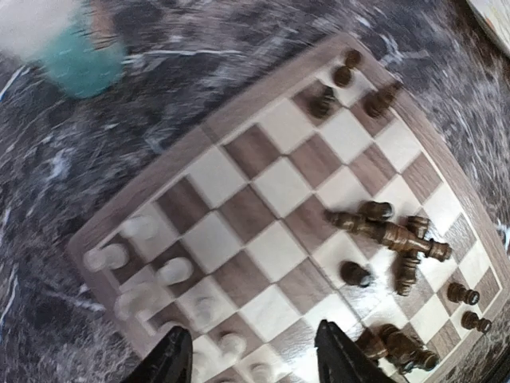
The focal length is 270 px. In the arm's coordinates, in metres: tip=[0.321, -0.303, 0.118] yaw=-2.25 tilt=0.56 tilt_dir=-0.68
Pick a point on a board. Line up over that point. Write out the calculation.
Board: at (237, 195)
Where the gripper would land: (254, 293)
Offset right in the image ≈ -0.009 m
Offset up in the image ≈ 0.064 m
Image right, in the arm's axes = (cos(yaw), sin(yaw)) = (cos(-2.25), sin(-2.25)) = (-0.628, -0.778)
Image up, in the arm's axes = (-sin(yaw), cos(yaw)) = (0.778, -0.628)
Move = offset right × image right + offset up × image up = -0.009 × (-0.628, -0.778) + 0.064 × (0.778, -0.628) = (0.055, -0.033) m
New position = tip + move = (0.321, -0.303) + (0.055, -0.033) = (0.376, -0.336) m
Length of the move = √(0.055² + (-0.033)²) = 0.064 m
Lined up before the move (within 0.02 m)? 0.064 ≥ 0.02, so no
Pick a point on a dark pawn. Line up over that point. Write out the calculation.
Dark pawn: at (355, 275)
Where the gripper would land: (254, 293)
Offset right in the image ≈ 0.061 m
Offset up in the image ≈ 0.012 m
Image right, in the arm's axes = (cos(yaw), sin(yaw)) = (cos(-2.25), sin(-2.25)) = (-0.628, -0.778)
Image up, in the arm's axes = (-sin(yaw), cos(yaw)) = (0.778, -0.628)
Move = offset right × image right + offset up × image up = 0.061 × (-0.628, -0.778) + 0.012 × (0.778, -0.628) = (-0.029, -0.055) m
New position = tip + move = (0.321, -0.303) + (-0.029, -0.055) = (0.292, -0.358) m
Length of the move = √((-0.029)² + (-0.055)²) = 0.062 m
Lined up before the move (within 0.02 m)? 0.062 ≥ 0.02, so no
